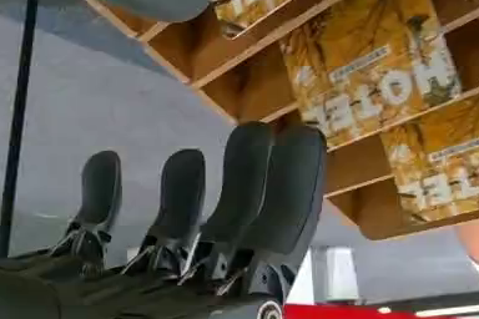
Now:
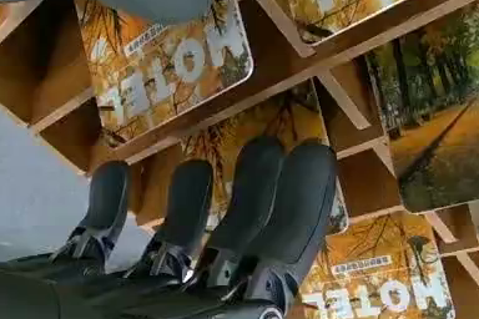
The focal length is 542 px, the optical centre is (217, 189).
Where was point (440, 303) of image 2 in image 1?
out of view
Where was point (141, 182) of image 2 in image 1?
[237, 88]
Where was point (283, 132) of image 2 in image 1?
[387, 14]
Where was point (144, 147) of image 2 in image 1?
[254, 41]
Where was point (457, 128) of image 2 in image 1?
out of view
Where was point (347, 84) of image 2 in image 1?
out of view
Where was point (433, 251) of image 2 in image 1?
out of view
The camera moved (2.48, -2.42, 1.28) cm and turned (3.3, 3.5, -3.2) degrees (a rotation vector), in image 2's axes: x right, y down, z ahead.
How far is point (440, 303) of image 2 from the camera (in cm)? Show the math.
In image 1: out of view, so can't triangulate
Estimated depth ≈ 16.3 cm
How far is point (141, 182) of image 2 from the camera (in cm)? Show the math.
In image 1: (237, 88)
Lens distortion: small
With the camera's turn undone = (237, 88) rotated by (-3.3, -3.5, 3.2) degrees = (209, 120)
Disparity in x = 209 − 141 = 68 px
Pixels from centre = 209 − 217 = -8 px
Depth = (focal length × move right − pixels from centre × move ahead) / disparity = (542 × 2.48 − (-8) × 1.28) / 68 = (1344.16 − (-10.24)) / 68 = 1354.4 / 68 = 19.9 cm
